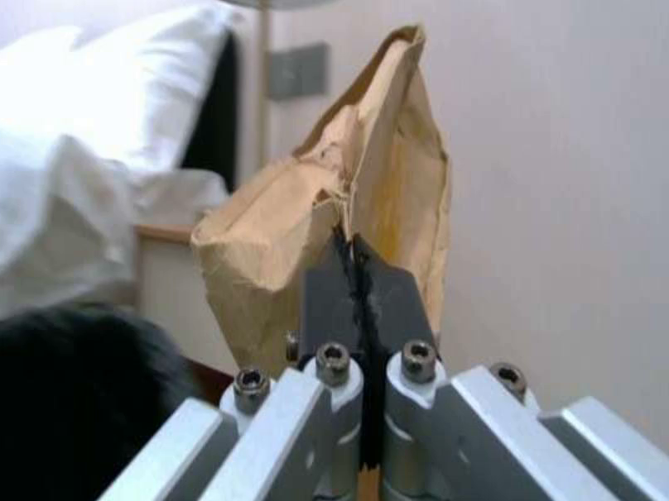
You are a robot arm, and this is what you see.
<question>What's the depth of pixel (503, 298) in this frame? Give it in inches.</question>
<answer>31.2</answer>
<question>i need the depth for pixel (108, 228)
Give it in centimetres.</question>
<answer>65.1</answer>
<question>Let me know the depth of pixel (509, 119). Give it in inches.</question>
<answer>30.9</answer>
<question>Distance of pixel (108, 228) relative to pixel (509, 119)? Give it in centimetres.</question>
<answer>73.7</answer>
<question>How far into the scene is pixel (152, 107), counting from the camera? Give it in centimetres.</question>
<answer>90.4</answer>
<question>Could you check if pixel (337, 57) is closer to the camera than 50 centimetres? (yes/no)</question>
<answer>No.</answer>
